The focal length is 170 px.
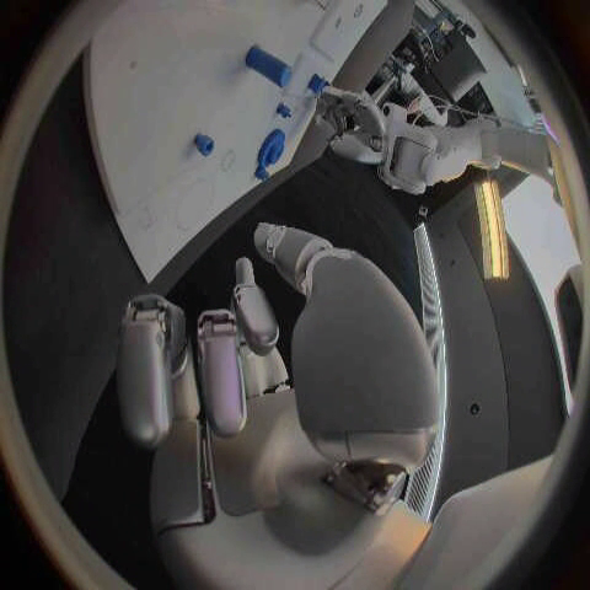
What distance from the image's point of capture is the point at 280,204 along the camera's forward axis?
960mm

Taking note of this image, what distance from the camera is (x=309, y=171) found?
1.234 metres

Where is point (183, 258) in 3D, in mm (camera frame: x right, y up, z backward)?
(-176, 48, -243)

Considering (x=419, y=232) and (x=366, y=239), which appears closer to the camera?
(x=366, y=239)

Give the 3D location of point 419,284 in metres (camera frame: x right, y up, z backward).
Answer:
(1.652, 0.104, -1.725)

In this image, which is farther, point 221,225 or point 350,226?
point 350,226

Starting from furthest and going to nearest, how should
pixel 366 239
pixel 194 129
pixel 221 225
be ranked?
pixel 366 239 → pixel 221 225 → pixel 194 129

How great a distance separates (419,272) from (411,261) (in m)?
0.216

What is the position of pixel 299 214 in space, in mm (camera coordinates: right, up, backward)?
(64, 409, -1010)

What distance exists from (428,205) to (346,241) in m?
2.310

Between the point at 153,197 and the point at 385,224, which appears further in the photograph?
the point at 385,224

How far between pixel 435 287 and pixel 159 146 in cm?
228.9

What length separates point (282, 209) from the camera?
953mm

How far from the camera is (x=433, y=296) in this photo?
1462mm

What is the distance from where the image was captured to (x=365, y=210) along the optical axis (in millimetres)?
1503

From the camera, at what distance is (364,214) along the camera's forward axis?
4.811 ft

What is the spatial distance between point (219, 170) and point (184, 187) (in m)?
0.054

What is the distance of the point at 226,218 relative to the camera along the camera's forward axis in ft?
1.005

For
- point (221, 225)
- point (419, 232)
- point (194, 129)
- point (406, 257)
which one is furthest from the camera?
point (419, 232)

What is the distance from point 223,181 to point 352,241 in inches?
46.28

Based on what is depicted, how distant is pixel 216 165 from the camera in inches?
6.35

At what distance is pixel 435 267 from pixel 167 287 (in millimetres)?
2504

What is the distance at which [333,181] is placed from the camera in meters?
1.380
